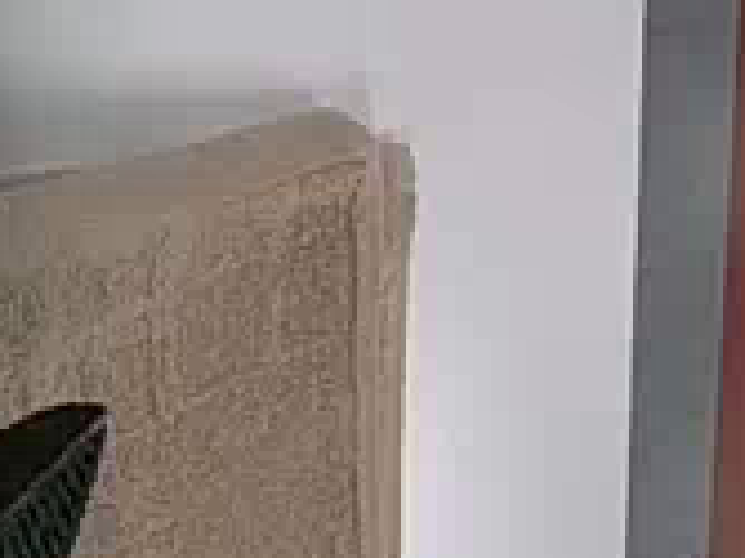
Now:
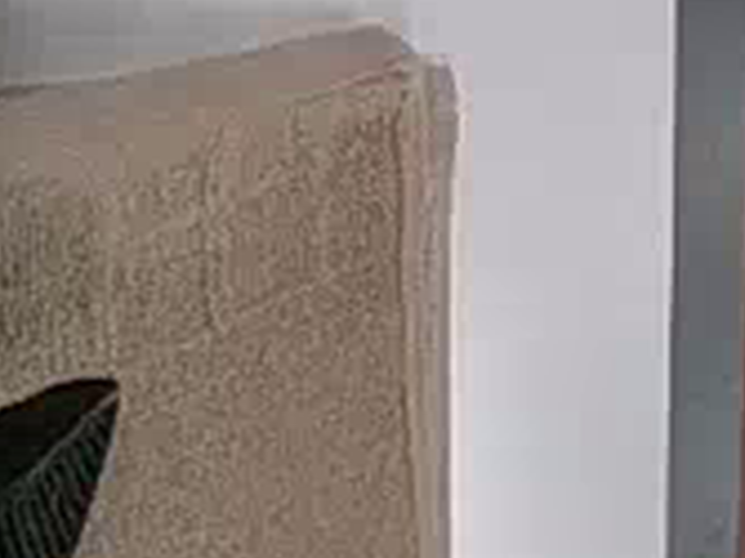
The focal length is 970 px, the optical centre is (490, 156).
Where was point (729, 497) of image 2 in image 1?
[699, 530]
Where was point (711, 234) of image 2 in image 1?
[686, 266]
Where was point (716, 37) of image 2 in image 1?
[695, 71]
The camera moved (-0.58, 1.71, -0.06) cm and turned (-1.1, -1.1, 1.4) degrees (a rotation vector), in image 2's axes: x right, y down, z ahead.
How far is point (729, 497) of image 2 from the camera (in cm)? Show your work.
Match in image 1: (699, 530)
Lens distortion: small
With the camera's turn undone = (699, 530) rotated by (1.1, 1.1, -1.4) degrees = (726, 505)
Shift in y = 505 - 497 = 8 px, too small to triangulate
Estimated depth ≈ 220.9 cm
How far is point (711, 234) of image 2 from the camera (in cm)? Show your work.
Match in image 1: (686, 266)
Lens distortion: small
With the camera's turn undone = (686, 266) rotated by (1.1, 1.1, -1.4) degrees = (707, 243)
Shift in y = 243 - 234 = 9 px, too small to triangulate
Estimated depth ≈ 198.4 cm
